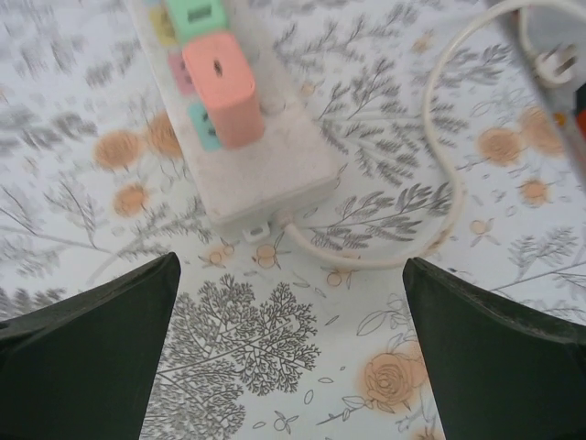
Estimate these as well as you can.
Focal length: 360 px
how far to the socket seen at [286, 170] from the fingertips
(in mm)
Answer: Roughly 71 millimeters
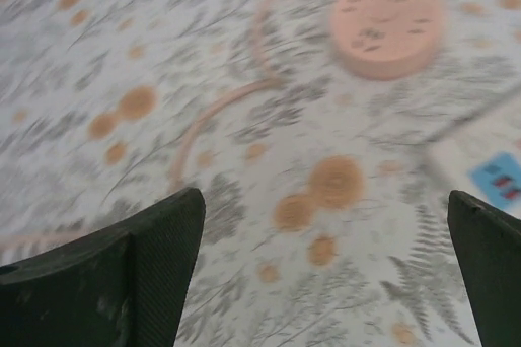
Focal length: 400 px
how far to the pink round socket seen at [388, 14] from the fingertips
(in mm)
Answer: Roughly 251 millimeters
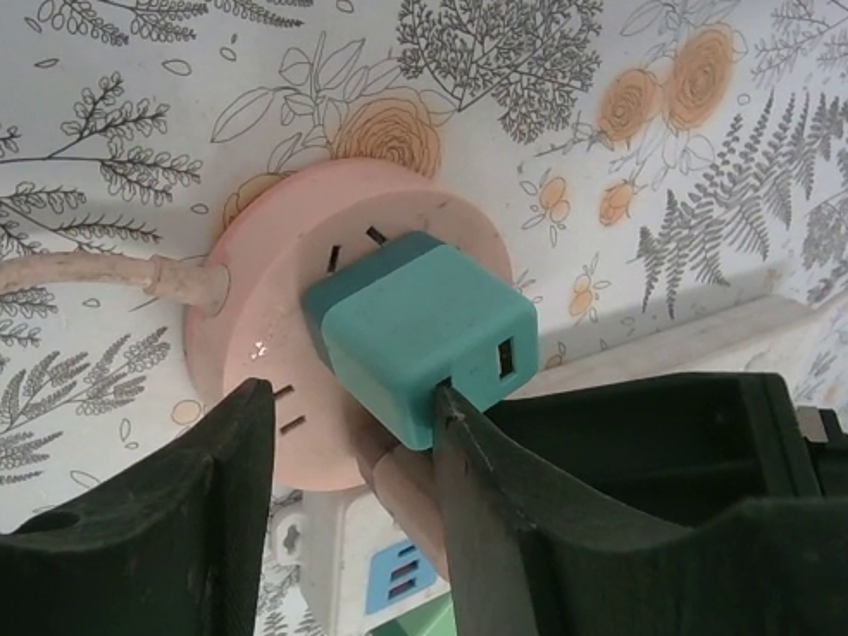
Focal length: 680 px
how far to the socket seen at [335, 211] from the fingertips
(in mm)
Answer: Roughly 49 millimeters
